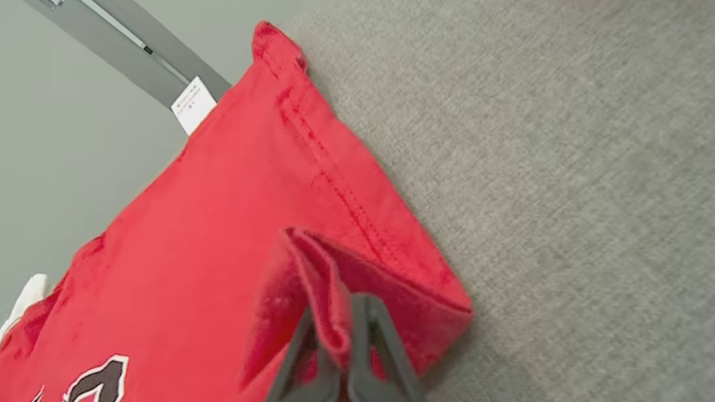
At what distance from the camera does the surface at (533, 250) appear?
Answer:
Roughly 0.143 m
Between the surface at (321, 43) and the surface at (592, 150), how far is it?
Answer:
Roughly 0.186 m
Tell me how far into the scene the surface at (575, 42) sits, measured from the camera.
Answer:
Roughly 0.174 m
How far from the surface at (533, 250) is the surface at (512, 310)?
Answer:
Roughly 0.016 m
Estimate the extra distance from the camera to the surface at (483, 142) compared with the surface at (592, 150).
Answer:
Roughly 0.027 m
